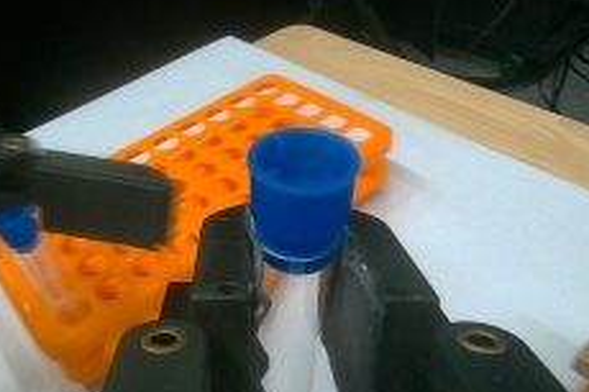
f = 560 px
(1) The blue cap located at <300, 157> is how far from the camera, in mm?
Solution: approx. 70 mm
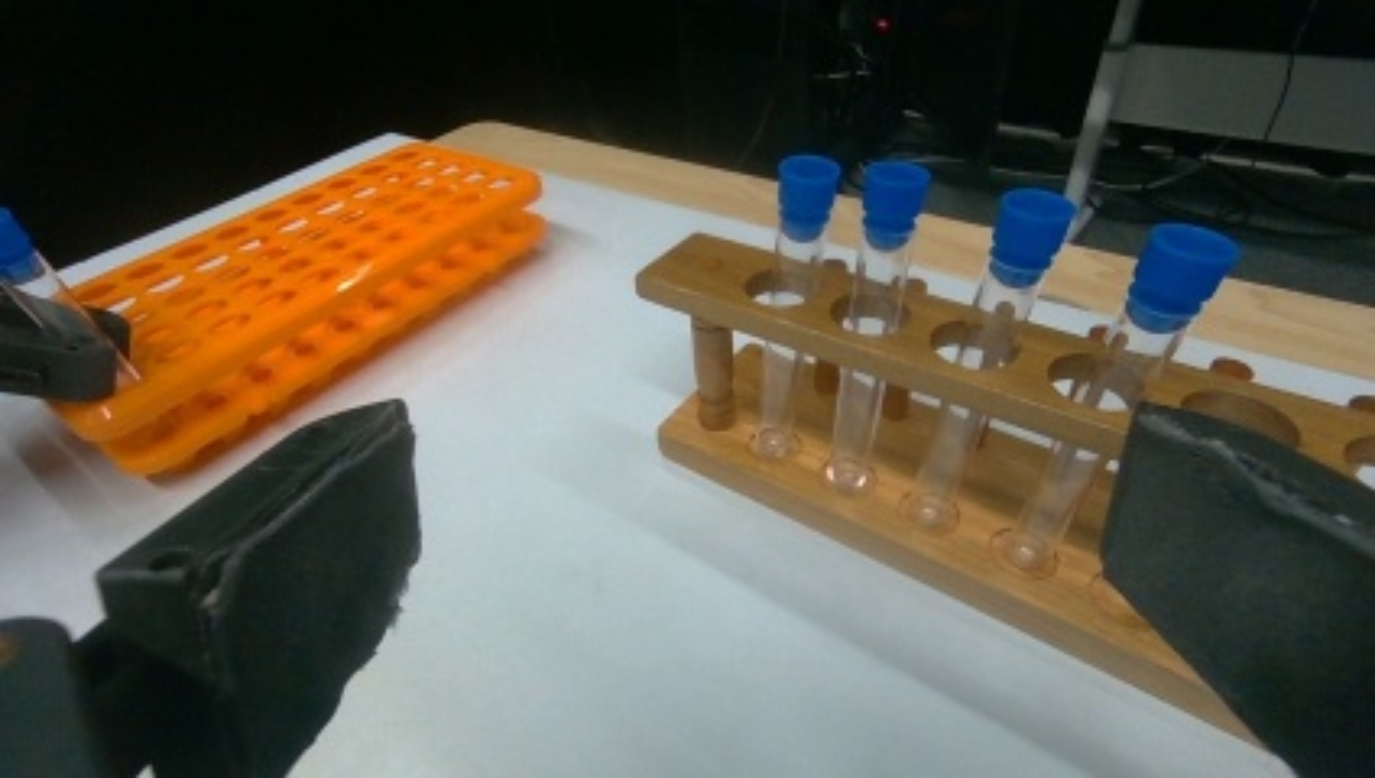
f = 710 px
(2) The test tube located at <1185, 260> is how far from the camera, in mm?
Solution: approx. 141 mm
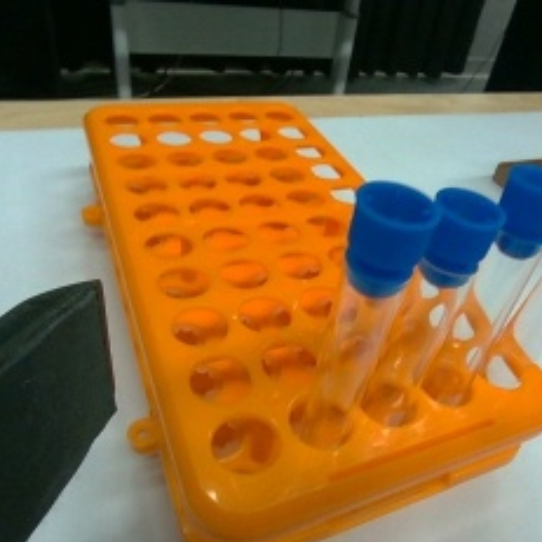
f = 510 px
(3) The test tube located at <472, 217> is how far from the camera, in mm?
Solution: approx. 115 mm
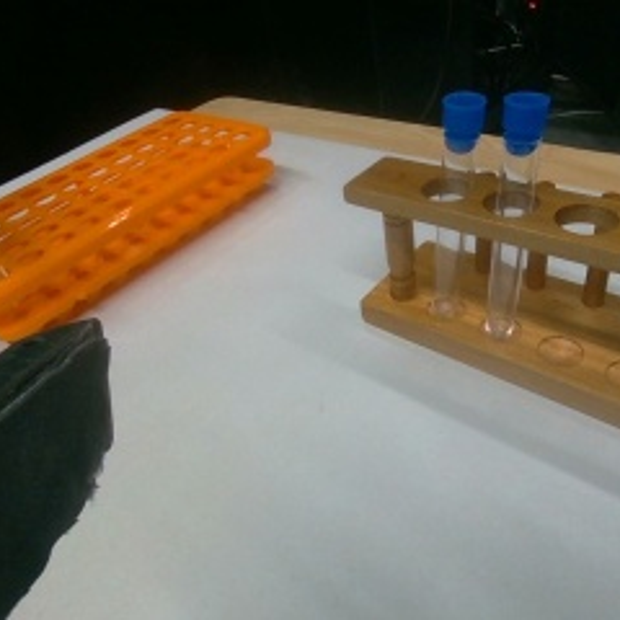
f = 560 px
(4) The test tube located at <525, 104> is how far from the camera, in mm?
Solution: approx. 202 mm
